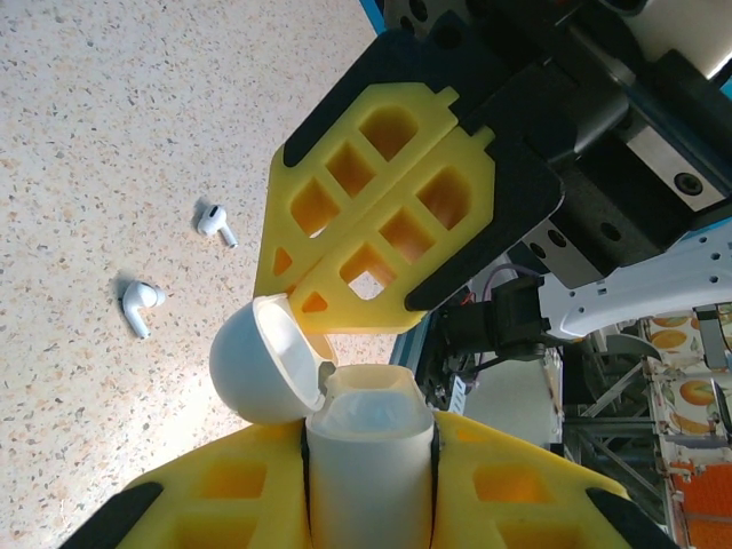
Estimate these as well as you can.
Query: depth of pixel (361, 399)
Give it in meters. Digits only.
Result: 0.073
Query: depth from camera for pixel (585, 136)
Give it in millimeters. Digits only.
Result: 85
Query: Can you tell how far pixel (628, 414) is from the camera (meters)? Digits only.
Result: 3.739
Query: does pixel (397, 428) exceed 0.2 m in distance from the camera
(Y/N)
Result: N
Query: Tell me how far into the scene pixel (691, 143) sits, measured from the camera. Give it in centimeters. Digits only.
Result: 8.9
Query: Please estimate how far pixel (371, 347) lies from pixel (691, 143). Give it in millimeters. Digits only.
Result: 368
